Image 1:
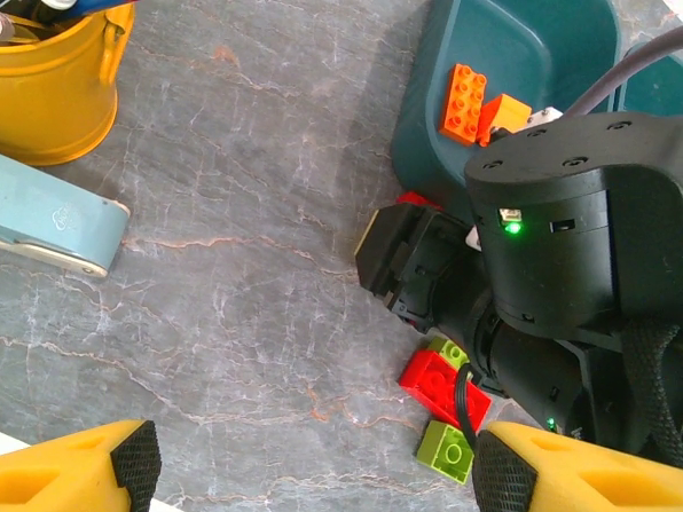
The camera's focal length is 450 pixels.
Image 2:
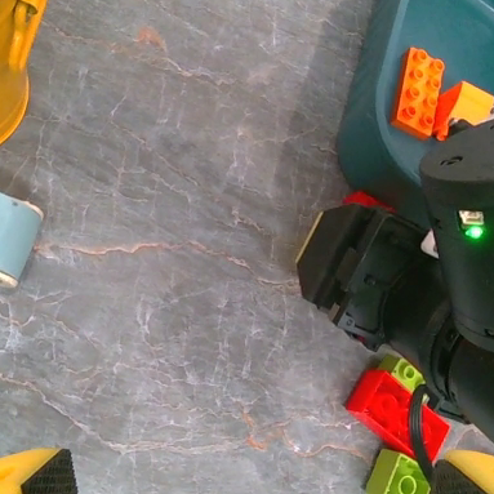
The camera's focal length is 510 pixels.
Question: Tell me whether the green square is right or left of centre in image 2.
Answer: right

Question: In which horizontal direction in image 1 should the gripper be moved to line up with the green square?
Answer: right

